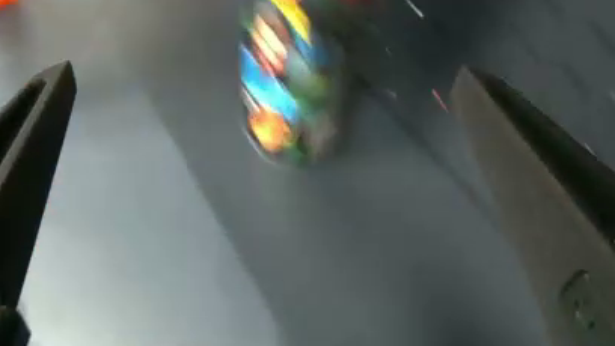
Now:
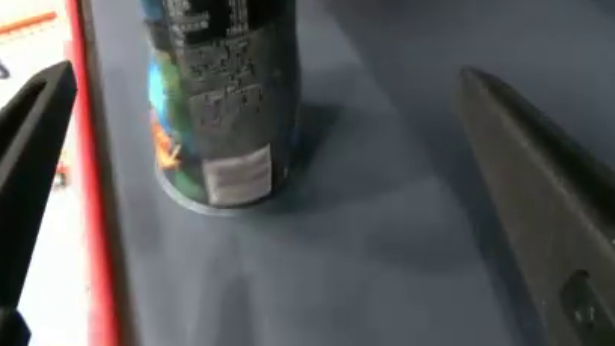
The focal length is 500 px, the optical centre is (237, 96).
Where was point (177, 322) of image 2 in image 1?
out of view
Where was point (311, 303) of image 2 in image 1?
out of view
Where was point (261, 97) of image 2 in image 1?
moved
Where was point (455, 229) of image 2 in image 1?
[209, 293]
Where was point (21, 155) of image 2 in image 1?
on the gripper
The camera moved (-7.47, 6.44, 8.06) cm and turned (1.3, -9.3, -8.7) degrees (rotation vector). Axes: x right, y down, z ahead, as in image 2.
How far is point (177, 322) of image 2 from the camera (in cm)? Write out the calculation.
Match in image 1: out of view, so can't triangulate
Depth: about 17.9 cm
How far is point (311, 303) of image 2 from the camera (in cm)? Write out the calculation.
Match in image 1: out of view, so can't triangulate
Depth: about 18.3 cm
